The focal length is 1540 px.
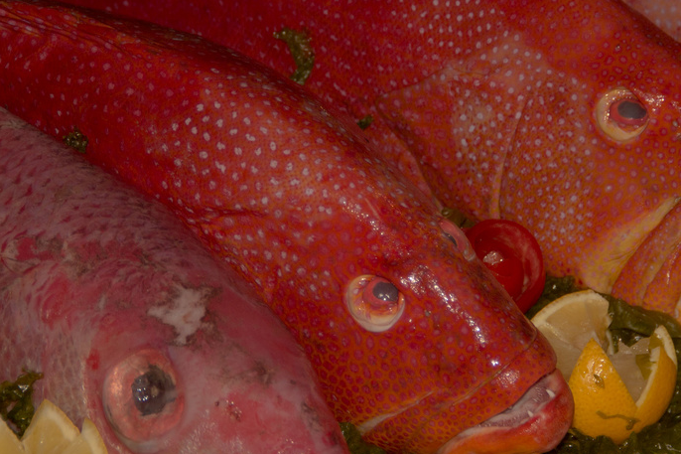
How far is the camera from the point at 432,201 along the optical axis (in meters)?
2.17

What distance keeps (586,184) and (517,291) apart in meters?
0.22

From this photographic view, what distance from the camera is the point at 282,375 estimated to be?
75.6 inches

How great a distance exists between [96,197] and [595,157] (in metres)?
0.79

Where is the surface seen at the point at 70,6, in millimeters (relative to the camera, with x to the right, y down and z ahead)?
(-400, -327, 2283)

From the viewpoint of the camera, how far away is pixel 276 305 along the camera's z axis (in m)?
2.09

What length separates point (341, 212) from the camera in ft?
6.76

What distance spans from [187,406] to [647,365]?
0.73 metres

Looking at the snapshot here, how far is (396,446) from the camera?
2.10 meters

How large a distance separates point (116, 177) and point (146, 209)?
0.10 metres

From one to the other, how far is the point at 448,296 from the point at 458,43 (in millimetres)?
564

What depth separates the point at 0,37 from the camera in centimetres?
229

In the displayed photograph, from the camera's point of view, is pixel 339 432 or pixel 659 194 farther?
pixel 659 194

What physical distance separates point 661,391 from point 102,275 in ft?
2.75

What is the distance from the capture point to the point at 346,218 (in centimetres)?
206

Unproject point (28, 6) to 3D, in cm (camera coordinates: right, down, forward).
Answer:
(-46, -33, 228)

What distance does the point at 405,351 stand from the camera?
79.7 inches

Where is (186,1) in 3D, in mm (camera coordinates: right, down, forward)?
(-255, -372, 2534)

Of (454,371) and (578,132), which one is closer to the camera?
(454,371)

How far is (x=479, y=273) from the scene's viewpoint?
6.77 ft
